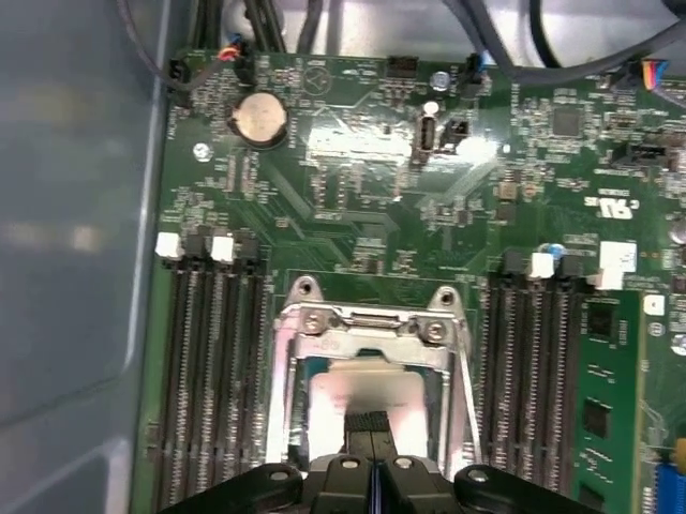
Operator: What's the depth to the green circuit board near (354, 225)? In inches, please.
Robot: 6.7 in
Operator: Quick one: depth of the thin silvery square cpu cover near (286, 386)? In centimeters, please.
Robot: 16.5 cm
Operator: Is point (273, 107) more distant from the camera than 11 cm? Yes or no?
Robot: yes
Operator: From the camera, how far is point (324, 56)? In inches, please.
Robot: 6.9 in
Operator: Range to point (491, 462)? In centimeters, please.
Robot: 16.1 cm
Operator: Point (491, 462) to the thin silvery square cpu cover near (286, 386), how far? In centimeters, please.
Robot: 8.3 cm
